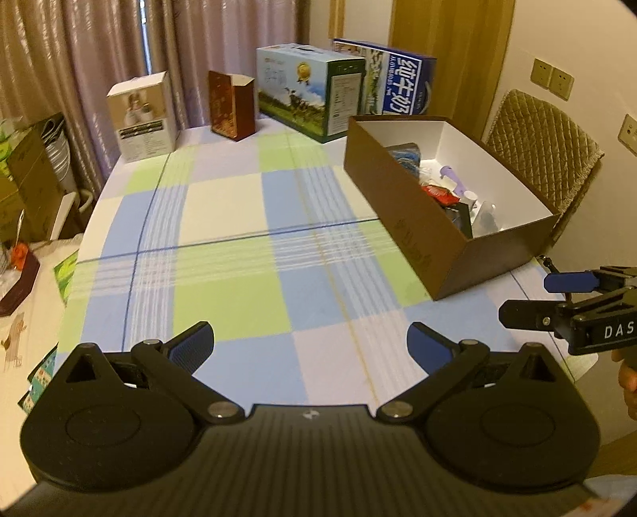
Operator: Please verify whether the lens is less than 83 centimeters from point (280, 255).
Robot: Yes.
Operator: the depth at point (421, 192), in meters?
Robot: The estimated depth of point (421, 192) from the camera is 0.351 meters.
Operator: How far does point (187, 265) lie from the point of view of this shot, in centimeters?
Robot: From the viewpoint of this photo, point (187, 265) is 40.4 centimeters away.
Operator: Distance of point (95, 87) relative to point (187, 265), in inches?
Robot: Taking depth into account, point (187, 265) and point (95, 87) are 55.0 inches apart.
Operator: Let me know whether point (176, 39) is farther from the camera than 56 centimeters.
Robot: Yes.
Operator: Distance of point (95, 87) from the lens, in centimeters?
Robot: In camera coordinates, point (95, 87) has a depth of 102.4 centimeters.
